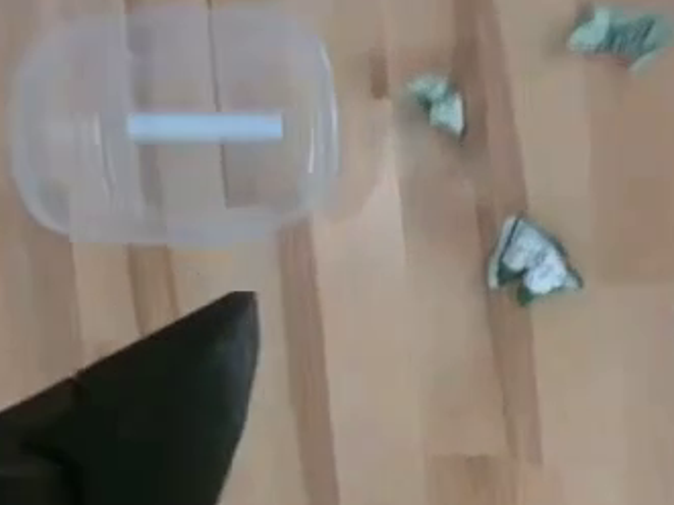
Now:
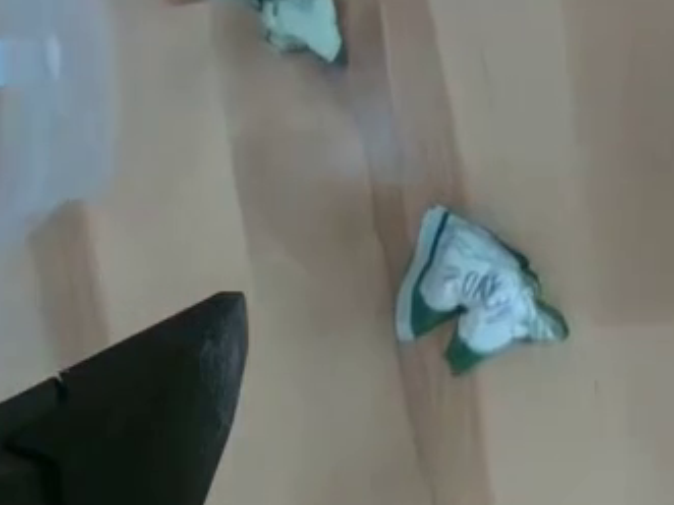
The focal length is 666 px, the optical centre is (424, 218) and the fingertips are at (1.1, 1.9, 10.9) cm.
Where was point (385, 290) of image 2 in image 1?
[481, 260]
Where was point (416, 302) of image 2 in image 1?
[500, 266]
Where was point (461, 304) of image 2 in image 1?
[525, 266]
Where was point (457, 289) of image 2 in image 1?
[524, 258]
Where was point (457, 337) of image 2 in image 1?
[522, 284]
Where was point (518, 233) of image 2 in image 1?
[557, 230]
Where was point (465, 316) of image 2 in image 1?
[527, 273]
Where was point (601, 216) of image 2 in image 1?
[604, 223]
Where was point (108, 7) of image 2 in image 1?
[336, 98]
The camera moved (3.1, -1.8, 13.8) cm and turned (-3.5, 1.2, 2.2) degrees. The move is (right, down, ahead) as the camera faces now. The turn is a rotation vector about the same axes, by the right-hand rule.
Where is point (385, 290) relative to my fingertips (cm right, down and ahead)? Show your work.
Same point in image 1: (481, 260)
Lens distortion: small
With the camera's turn undone = (481, 260) rotated by (3.5, -1.2, -2.2) degrees = (468, 217)
Shift in x = 468 - 385 = 83 px
Pixels from centre = 468 - 424 = 44 px
Depth = (focal length * move right - pixels from centre * move ahead) / shift = (666 * 3.1 - 44 * 13.8) / 83 = (2064.6 - 607.2) / 83 = 1457.4 / 83 = 17.6 cm
Right of the camera = (x - centre x) * depth / focal length = (385 - 424) * 17.6 / 666 = -1.0 cm
Down from the camera = (y - centre y) * depth / focal length = (290 - 218) * 17.6 / 666 = 1.9 cm
From the fingertips = (right, down, depth) - fingertips = (-1.0, 1.9, 17.6) - (1.1, 1.9, 10.9) = (-2.1, 0.0, 6.7) cm
Between the fingers? no
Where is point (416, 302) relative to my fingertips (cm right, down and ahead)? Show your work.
Same point in image 1: (500, 266)
Lens distortion: small
With the camera's turn undone = (500, 266) rotated by (3.5, -1.2, -2.2) degrees = (487, 223)
Shift in y = 223 - 302 = -79 px
Pixels from centre = 223 - 218 = 5 px
Depth = (focal length * move down - pixels from centre * move ahead) / shift = (666 * (-1.8) - 5 * 13.8) / (-79) = (-1198.8 - 69) / (-79) = -1267.8 / (-79) = 16.0 cm
Right of the camera = (x - centre x) * depth / focal length = (416 - 424) * 16.0 / 666 = -0.2 cm
Down from the camera = (y - centre y) * depth / focal length = (302 - 218) * 16.0 / 666 = 2.0 cm
From the fingertips = (right, down, depth) - fingertips = (-0.2, 2.0, 16.0) - (1.1, 1.9, 10.9) = (-1.3, 0.1, 5.1) cm
Between the fingers? no
